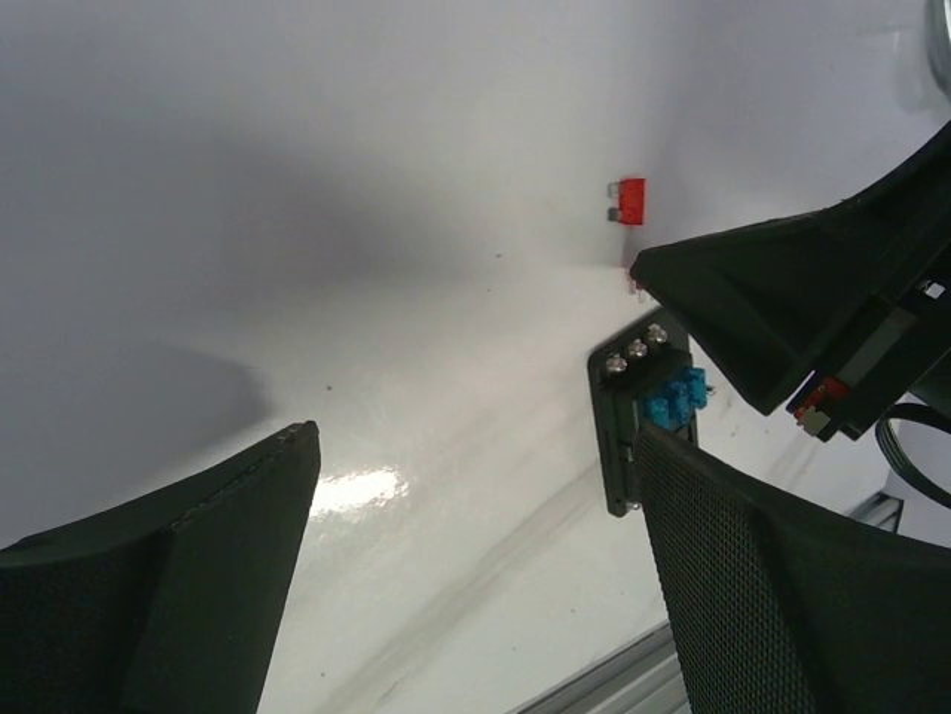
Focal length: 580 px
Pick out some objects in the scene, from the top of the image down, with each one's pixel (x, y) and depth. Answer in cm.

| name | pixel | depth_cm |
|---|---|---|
| red fuse | [630, 194] | 23.4 |
| silver metal bolt | [614, 363] | 24.1 |
| black plastic holder | [629, 366] | 24.9 |
| blue plastic connector | [678, 396] | 24.1 |

